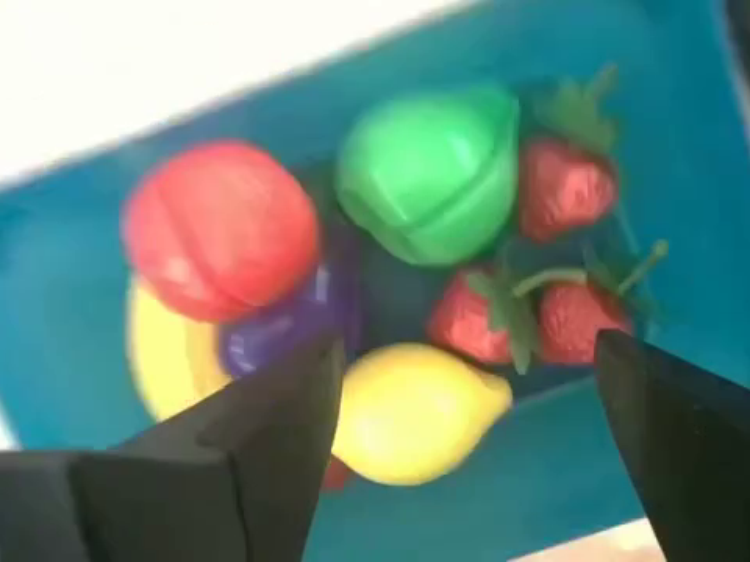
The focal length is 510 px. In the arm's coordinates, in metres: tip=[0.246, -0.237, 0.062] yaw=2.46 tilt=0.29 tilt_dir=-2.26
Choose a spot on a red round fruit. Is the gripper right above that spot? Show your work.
Red round fruit: pixel (221, 231)
Going straight down, the gripper lands at: (451, 324)
Offset right in the picture ≈ -0.053 m
Offset up in the picture ≈ 0.028 m
Picture right, in the arm's axes = (cos(yaw), sin(yaw)) = (cos(2.46), sin(2.46)) = (-0.777, 0.630)
Picture up, in the arm's axes = (-sin(yaw), cos(yaw)) = (-0.630, -0.777)
Move = offset right · picture right + offset up · picture up = -0.053 · (-0.777, 0.630) + 0.028 · (-0.630, -0.777) = (0.024, -0.055) m
Goal = tip + move = (0.246, -0.237) + (0.024, -0.055) = (0.270, -0.292) m
Length of the move = √(0.024² + (-0.055)²) = 0.060 m
Lined up (within 0.02 m)? 0.060 ≥ 0.02, so no
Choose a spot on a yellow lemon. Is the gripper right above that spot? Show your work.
Yellow lemon: pixel (411, 409)
Going straight down, the gripper lands at: (451, 324)
Offset right in the picture ≈ -0.012 m
Offset up in the picture ≈ -0.020 m
Picture right, in the arm's axes = (cos(yaw), sin(yaw)) = (cos(2.46), sin(2.46)) = (-0.777, 0.630)
Picture up, in the arm's axes = (-sin(yaw), cos(yaw)) = (-0.630, -0.777)
Move = offset right · picture right + offset up · picture up = -0.012 · (-0.777, 0.630) + (-0.020) · (-0.630, -0.777) = (0.022, 0.008) m
Goal = tip + move = (0.246, -0.237) + (0.022, 0.008) = (0.268, -0.229) m
Length of the move = √(0.022² + 0.008²) = 0.023 m
Lined up (within 0.02 m)? 0.023 ≥ 0.02, so no
